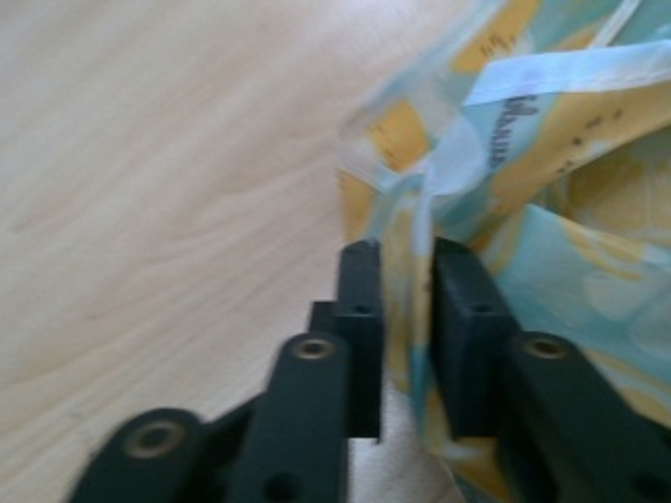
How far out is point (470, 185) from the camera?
0.09m

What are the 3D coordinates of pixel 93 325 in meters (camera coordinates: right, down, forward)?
(-0.081, 0.025, 0.156)

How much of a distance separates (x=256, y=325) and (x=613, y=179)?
0.11 metres

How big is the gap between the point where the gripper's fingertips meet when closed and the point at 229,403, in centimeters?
6.3

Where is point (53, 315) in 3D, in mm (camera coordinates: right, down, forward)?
(-98, 22, 162)

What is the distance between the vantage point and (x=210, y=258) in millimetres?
153

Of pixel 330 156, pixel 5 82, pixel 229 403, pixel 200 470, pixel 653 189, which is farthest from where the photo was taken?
pixel 5 82

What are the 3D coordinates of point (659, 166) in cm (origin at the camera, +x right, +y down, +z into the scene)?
(7.6, -2.0, 10.2)

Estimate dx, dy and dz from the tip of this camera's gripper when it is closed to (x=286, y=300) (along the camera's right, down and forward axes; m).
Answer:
(-0.030, 0.008, 0.028)

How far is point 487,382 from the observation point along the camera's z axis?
0.07m

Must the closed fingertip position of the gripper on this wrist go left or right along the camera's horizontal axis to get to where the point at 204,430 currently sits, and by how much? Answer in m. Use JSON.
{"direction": "left", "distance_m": 0.032}

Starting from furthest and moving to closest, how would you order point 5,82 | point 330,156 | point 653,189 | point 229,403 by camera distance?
point 5,82, point 330,156, point 229,403, point 653,189

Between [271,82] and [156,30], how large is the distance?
6.8 centimetres

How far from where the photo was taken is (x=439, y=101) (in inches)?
5.28

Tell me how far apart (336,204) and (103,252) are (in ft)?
0.28

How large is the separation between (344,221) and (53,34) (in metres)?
0.18

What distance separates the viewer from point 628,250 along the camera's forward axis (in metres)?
0.09

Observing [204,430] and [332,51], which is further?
[332,51]

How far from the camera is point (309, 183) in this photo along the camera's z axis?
0.15 m

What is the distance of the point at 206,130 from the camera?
0.568 feet

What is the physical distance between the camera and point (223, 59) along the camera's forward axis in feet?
0.60

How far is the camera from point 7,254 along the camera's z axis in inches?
7.00

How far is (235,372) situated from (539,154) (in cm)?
10.2

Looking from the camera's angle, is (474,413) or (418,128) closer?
(474,413)

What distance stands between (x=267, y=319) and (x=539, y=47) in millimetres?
117

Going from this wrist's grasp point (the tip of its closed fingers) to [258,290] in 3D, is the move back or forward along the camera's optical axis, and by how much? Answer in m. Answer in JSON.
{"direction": "forward", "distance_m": 0.032}

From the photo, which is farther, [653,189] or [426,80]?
[426,80]
